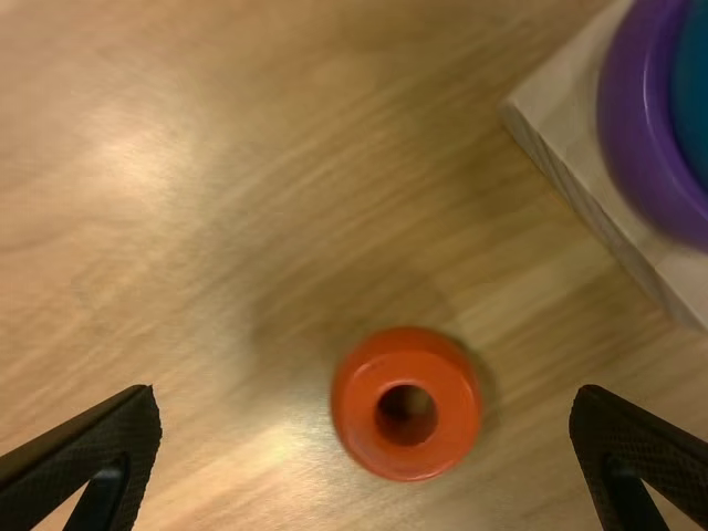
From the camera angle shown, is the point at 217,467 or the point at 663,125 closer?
the point at 663,125

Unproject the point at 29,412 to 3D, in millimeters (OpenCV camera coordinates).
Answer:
(-108, 49, 141)

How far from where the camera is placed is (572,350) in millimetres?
135

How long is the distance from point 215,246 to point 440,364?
7.7 centimetres

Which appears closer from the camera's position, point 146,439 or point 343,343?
point 146,439

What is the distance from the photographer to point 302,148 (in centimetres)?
13.3

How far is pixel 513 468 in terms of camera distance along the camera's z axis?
0.138 m

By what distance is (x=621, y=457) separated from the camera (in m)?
0.067

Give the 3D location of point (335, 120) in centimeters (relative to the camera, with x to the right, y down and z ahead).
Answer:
(-0.7, -4.4, 13.2)

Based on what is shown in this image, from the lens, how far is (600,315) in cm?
13.4

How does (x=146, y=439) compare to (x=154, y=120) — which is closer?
(x=146, y=439)

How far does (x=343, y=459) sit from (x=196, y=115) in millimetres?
118

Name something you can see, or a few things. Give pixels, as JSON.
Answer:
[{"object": "orange ring", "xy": [405, 364]}]

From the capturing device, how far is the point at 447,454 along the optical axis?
0.386 feet

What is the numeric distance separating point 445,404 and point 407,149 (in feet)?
0.246

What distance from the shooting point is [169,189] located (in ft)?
0.444

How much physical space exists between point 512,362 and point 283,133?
0.331ft

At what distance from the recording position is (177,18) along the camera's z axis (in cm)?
13.2
